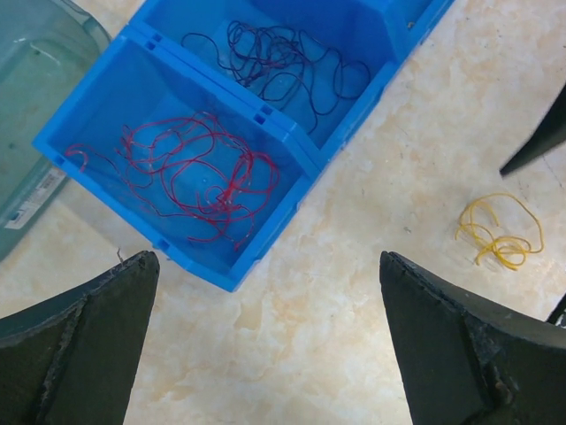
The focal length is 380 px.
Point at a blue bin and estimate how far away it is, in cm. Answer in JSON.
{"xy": [140, 88], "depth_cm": 42.9}
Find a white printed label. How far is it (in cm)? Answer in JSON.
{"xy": [50, 181], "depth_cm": 42.6}
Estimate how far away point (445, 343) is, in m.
0.093
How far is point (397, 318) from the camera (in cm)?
12.7
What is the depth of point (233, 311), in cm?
43.2
